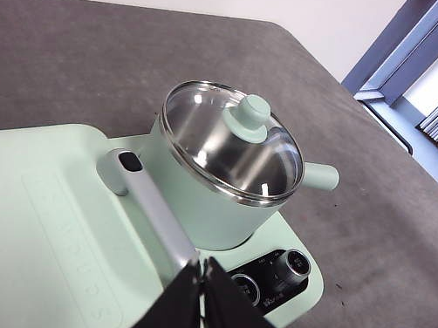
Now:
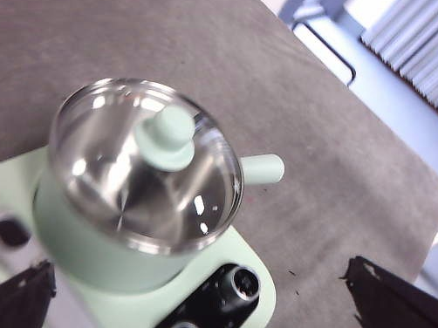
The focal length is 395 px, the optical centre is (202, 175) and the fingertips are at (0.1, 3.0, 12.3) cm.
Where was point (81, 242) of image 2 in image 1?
[174, 187]
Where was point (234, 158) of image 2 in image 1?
[297, 152]
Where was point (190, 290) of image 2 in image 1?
[248, 259]
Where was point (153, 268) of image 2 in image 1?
[226, 221]
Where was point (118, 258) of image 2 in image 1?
[203, 201]
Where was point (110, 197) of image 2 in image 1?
[200, 155]
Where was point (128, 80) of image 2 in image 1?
[219, 85]
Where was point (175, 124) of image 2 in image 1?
[256, 106]
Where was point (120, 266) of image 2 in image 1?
[201, 210]
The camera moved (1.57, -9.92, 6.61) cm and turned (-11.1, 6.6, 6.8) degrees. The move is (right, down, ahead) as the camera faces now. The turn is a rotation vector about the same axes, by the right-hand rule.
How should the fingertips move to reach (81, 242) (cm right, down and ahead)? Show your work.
Match in image 1: (174, 187)
Lens distortion: small
Corrected for the turn = (174, 187) rotated by (11.1, -6.6, -6.8) degrees = (124, 116)
Shift in y = 116 - 242 = -126 px
Pixels from centre = 116 - 175 = -59 px
Depth = (focal length · move down - pixels from centre · move ahead) / shift = (395 · (-9.92) - (-59) · 6.61) / (-126) = (-3918.4 - (-389.99)) / (-126) = -3528.41 / (-126) = 28.0 cm
Right of the camera = (x - centre x) · depth / focal length = (81 - 202) · 28.0 / 395 = -8.6 cm
Down from the camera = (y - centre y) · depth / focal length = (242 - 175) · 28.0 / 395 = 4.7 cm
Offset = (right, down, depth) - fingertips = (-8.6, 4.7, 28.0) - (0.1, 3.0, 12.3) = (-8.7, 1.7, 15.7) cm
If I closed now, would that point be between the fingertips? no
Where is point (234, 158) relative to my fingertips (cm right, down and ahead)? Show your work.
Match in image 1: (297, 152)
Lens distortion: small
Corrected for the turn = (297, 152) rotated by (11.1, -6.6, -6.8) degrees = (244, 66)
Shift in y = 66 - 158 = -92 px
Pixels from centre = 66 - 175 = -109 px
Depth = (focal length · move down - pixels from centre · move ahead) / shift = (395 · (-9.92) - (-109) · 6.61) / (-92) = (-3918.4 - (-720.49)) / (-92) = -3197.91 / (-92) = 34.8 cm
Right of the camera = (x - centre x) · depth / focal length = (234 - 202) · 34.8 / 395 = 2.8 cm
Down from the camera = (y - centre y) · depth / focal length = (158 - 175) · 34.8 / 395 = -1.5 cm
Offset = (right, down, depth) - fingertips = (2.8, -1.5, 34.8) - (0.1, 3.0, 12.3) = (2.7, -4.5, 22.5) cm
If I closed now, would that point be between the fingertips? no
